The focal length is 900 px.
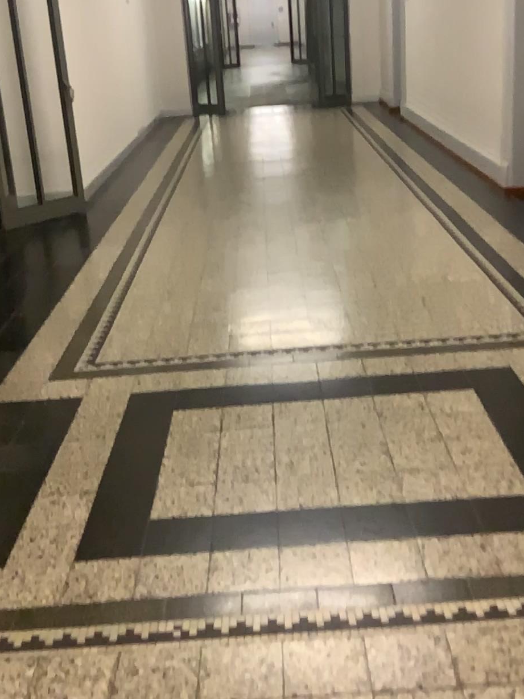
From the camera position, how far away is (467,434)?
3.36 metres

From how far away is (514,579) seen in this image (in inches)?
99.3

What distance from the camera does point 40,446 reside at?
3507 millimetres

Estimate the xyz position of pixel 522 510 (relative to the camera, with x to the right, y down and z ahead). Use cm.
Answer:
(81, 50, 285)

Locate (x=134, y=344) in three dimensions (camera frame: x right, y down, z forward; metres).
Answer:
(-0.63, -0.03, 4.50)

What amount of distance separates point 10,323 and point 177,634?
113 inches

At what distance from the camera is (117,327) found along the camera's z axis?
4757mm

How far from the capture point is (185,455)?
3.34 m

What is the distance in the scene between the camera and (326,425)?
11.5ft

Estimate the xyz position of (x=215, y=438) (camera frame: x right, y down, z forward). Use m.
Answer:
(-0.18, 0.33, 3.46)

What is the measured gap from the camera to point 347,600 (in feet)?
8.13

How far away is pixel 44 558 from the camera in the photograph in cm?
277

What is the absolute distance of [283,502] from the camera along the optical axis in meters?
2.99
